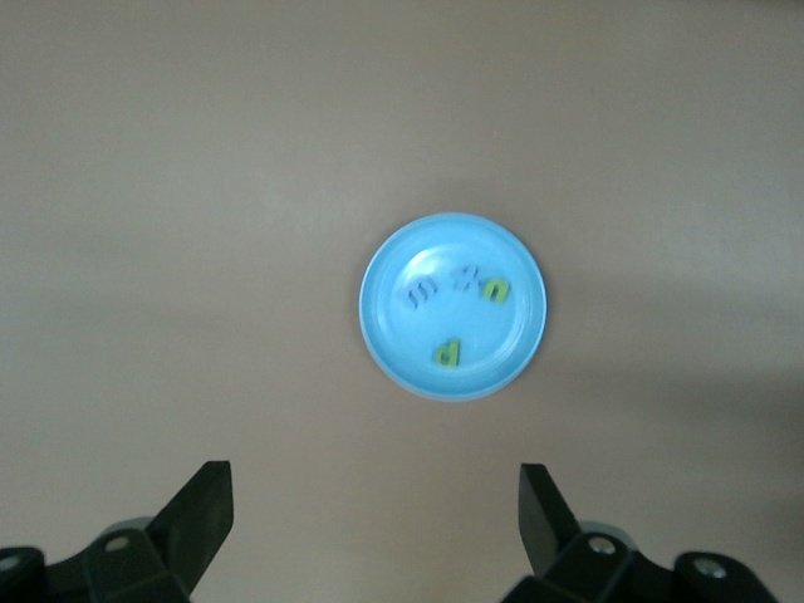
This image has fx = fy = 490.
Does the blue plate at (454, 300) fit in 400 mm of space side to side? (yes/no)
Yes.
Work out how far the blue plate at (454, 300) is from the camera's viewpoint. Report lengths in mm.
537 mm.
